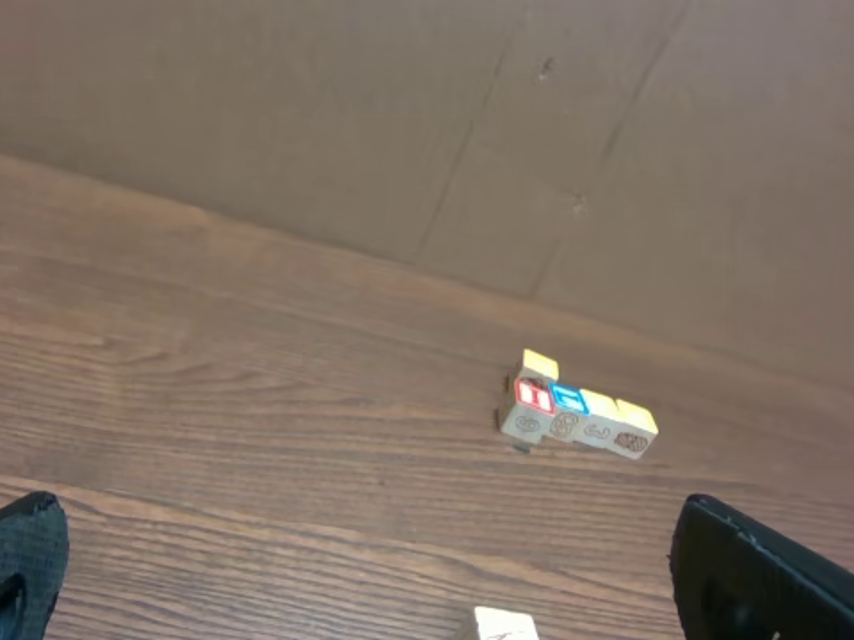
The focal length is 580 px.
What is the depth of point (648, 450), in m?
0.469
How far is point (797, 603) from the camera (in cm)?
6.4
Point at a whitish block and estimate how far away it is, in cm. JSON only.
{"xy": [634, 436], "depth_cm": 44.7}
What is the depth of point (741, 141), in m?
0.593
